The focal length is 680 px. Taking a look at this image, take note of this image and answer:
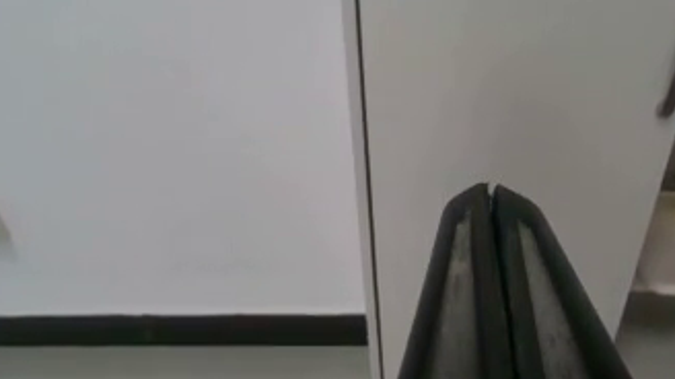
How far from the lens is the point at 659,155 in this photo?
1.555 ft

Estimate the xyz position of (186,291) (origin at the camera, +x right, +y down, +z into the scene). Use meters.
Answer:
(-0.206, 0.142, 0.969)

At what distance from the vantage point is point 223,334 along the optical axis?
3.315ft

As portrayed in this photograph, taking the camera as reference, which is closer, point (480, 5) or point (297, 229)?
point (480, 5)

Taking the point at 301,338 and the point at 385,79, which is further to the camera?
the point at 301,338

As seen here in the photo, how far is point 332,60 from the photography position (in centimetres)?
72.7

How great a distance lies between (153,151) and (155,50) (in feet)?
0.426

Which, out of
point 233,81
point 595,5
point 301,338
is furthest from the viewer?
point 301,338

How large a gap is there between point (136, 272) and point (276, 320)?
0.650ft

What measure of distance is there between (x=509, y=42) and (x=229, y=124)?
1.419 ft

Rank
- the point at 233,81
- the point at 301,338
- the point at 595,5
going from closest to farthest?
the point at 595,5 < the point at 233,81 < the point at 301,338

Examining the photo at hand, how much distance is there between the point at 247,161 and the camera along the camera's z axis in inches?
32.36

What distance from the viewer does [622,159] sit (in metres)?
0.479

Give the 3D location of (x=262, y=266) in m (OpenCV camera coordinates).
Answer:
(-0.099, 0.104, 0.930)

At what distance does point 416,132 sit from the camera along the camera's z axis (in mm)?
472

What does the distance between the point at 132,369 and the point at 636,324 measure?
2.337ft

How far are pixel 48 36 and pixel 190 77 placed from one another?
14.2 cm

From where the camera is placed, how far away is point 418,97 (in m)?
0.454

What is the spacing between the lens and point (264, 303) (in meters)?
0.972

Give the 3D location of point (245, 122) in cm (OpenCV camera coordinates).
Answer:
(-10.0, -7.4, 78.9)

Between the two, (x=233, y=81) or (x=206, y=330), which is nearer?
(x=233, y=81)

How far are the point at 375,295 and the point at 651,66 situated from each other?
28.4cm

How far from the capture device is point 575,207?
0.509 meters
